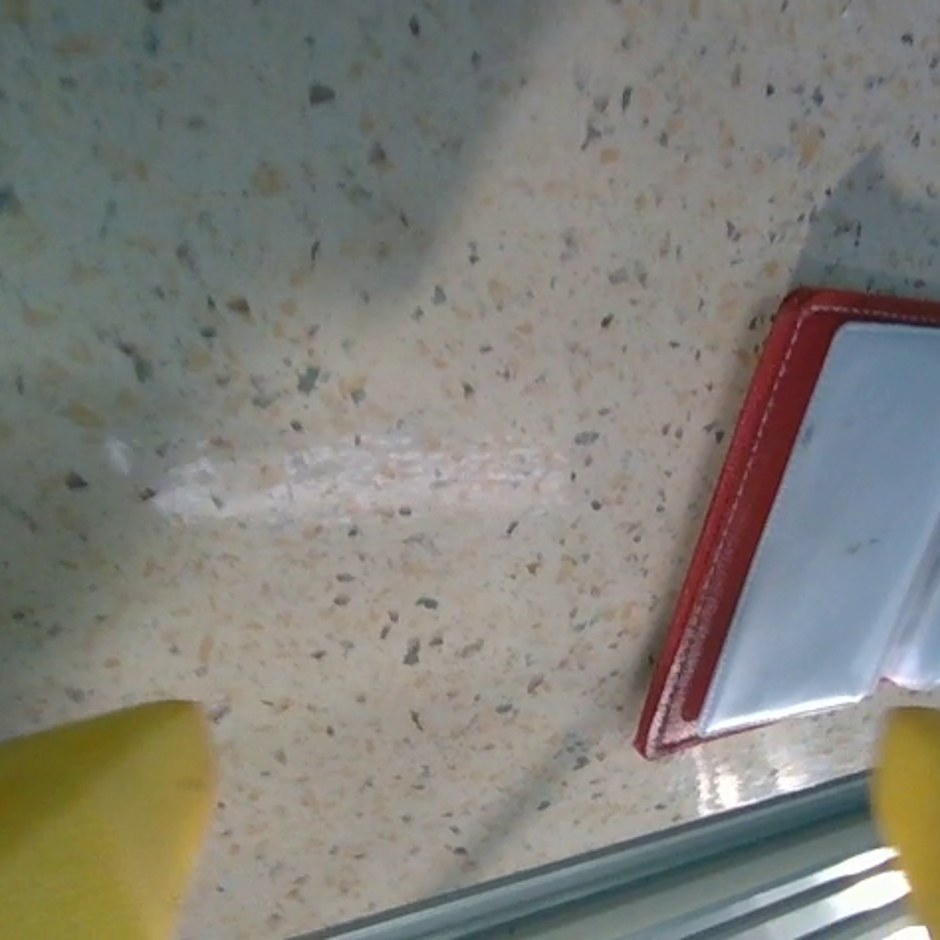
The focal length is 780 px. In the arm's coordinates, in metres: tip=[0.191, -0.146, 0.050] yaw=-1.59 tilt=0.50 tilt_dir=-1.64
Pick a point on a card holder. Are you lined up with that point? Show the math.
Card holder: pixel (909, 524)
Going straight down, the gripper lands at: (418, 568)
Offset right in the image ≈ 0.108 m
Offset up in the image ≈ -0.018 m (as if seen from straight overhead; perspective puts the point's pixel above the landing spot)
Image right, in the arm's axes = (cos(yaw), sin(yaw)) = (cos(-1.59), sin(-1.59)) = (-0.019, -1.000)
Image up, in the arm's axes = (-sin(yaw), cos(yaw)) = (1.000, -0.019)
Move = offset right * image right + offset up * image up = 0.108 * (-0.019, -1.000) + (-0.018) * (1.000, -0.019) = (-0.020, -0.108) m
New position = tip + move = (0.191, -0.146) + (-0.020, -0.108) = (0.171, -0.254) m
Length of the move = sqrt((-0.020)^2 + (-0.108)^2) = 0.110 m
Lined up (within 0.02 m)? 0.110 >= 0.02, so no
